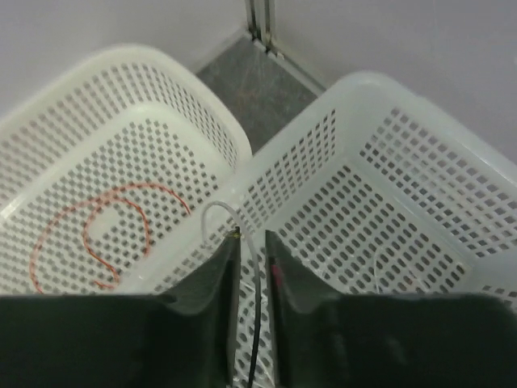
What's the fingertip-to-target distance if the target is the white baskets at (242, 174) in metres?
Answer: 0.122
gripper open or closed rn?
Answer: It's nearly closed, with just a narrow gap between the fingers.
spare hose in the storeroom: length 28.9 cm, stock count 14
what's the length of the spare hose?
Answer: 28.9 cm
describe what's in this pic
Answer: Two white perforated baskets side by side, an orange-red cord in the left one, and dark gripper fingers at the bottom with a thin white cord-like strand running up between them.
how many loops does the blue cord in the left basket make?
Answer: cord's orange-red, not blue
